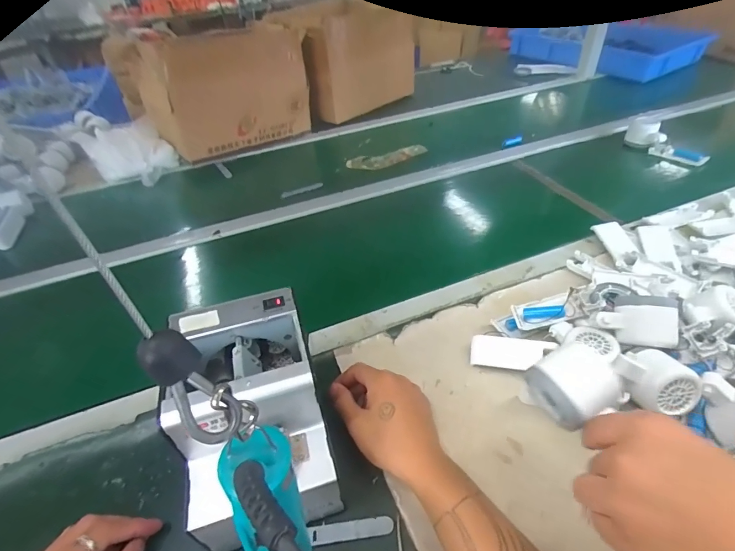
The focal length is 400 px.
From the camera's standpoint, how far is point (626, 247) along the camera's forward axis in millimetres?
610

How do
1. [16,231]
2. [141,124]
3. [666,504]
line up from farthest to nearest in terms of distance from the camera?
1. [141,124]
2. [16,231]
3. [666,504]

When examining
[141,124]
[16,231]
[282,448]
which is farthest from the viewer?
[141,124]

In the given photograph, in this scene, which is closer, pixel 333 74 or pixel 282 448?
pixel 282 448

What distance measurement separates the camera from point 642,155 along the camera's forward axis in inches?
36.04

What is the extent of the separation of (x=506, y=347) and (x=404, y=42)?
1.065m

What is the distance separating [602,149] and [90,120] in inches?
58.36

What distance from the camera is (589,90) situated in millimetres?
1391

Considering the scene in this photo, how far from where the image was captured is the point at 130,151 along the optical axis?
103.2 cm

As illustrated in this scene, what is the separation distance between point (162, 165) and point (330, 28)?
55.2cm

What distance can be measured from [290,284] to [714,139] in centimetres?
169.1

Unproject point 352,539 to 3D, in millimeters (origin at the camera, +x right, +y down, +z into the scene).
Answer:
(-13, 244, 364)

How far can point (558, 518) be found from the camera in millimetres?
363

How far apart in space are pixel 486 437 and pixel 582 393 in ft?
0.513

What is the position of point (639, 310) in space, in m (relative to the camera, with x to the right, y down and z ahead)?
(0.295, 0.038, 0.429)

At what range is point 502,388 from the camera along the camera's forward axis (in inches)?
18.56

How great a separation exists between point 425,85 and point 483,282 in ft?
3.201

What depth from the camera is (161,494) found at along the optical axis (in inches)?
16.03

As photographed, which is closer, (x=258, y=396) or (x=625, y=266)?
(x=258, y=396)

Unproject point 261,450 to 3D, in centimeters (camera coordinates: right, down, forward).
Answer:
(-4.6, 7.7, 17.4)

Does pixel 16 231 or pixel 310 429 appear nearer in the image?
pixel 310 429

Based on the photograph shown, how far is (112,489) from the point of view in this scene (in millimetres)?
410

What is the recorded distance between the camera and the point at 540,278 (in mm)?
597
